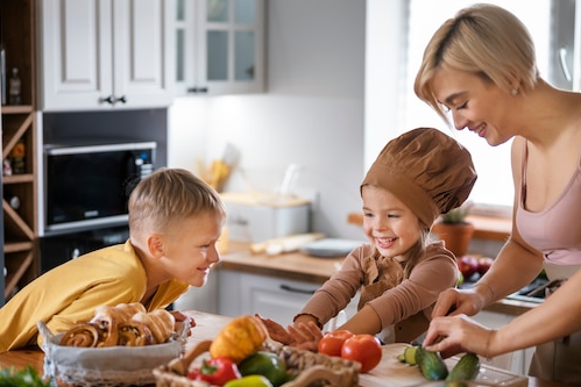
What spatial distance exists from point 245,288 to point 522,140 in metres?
2.31

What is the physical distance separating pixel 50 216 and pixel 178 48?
3.27ft

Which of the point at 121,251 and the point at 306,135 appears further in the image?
the point at 306,135

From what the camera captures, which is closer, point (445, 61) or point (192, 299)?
point (445, 61)

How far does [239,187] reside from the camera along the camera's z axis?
5004 mm

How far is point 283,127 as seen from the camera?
4808 millimetres

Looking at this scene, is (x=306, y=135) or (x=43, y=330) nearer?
(x=43, y=330)

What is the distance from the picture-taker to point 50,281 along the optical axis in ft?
7.15

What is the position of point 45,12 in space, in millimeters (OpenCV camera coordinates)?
(-906, -673, 3791)

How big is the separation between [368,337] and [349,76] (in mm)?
2729

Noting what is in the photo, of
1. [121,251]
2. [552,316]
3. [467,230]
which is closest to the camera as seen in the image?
[552,316]

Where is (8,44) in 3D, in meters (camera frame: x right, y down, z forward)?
(-1.06, -0.56, 3.87)

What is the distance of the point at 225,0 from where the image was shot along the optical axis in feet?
15.3

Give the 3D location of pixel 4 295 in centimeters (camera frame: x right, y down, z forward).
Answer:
(-102, 36, 362)

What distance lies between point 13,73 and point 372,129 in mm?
1572

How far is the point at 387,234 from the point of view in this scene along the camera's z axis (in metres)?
2.31

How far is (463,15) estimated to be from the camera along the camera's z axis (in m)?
1.96

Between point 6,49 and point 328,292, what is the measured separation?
6.69ft

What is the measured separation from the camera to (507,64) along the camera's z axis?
190cm

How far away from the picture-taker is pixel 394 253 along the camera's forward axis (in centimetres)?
233

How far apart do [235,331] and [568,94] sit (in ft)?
2.68

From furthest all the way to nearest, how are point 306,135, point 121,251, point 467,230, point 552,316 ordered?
point 306,135
point 467,230
point 121,251
point 552,316

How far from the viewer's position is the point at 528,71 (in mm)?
1927
